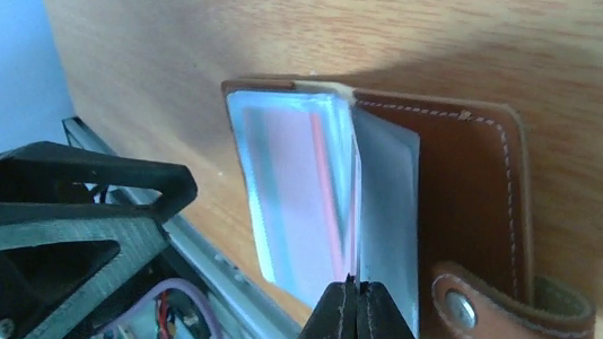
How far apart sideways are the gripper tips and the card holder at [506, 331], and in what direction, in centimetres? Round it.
3 to the right
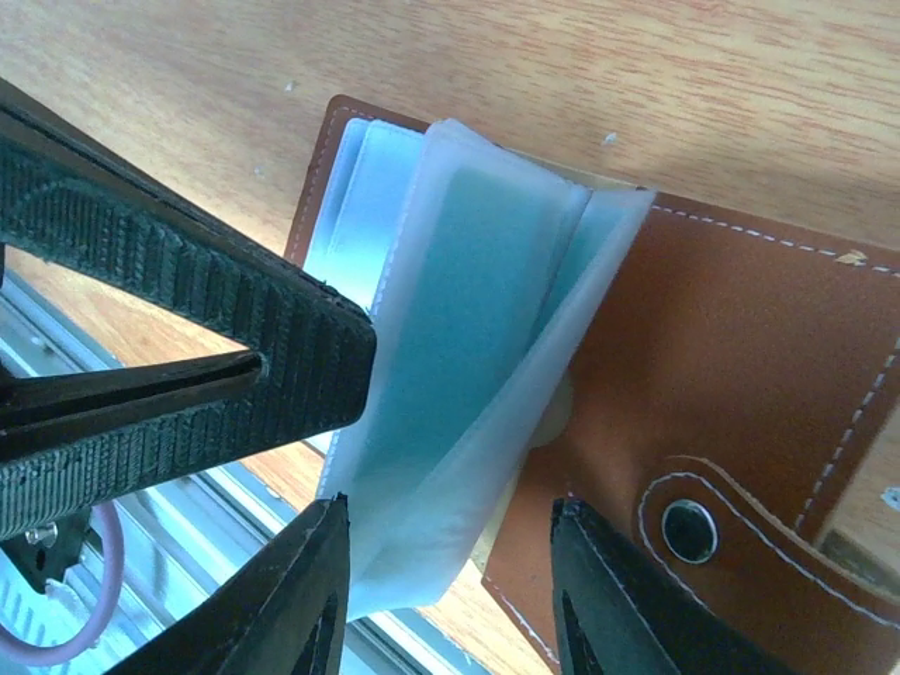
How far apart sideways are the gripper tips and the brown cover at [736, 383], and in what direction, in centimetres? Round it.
5 to the right
